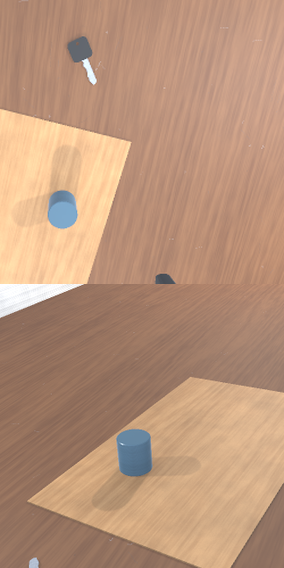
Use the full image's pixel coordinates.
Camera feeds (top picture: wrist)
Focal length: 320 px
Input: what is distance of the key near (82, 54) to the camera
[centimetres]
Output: Depth: 39.8 cm.
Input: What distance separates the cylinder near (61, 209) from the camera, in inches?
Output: That's 15.5 in.
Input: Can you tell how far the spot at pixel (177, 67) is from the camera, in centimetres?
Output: It's about 43.6 cm away.
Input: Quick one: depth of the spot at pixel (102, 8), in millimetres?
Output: Roughly 396 mm from the viewpoint.
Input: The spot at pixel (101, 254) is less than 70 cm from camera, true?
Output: Yep.
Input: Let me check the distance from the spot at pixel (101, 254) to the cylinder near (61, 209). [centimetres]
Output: 11.8 cm
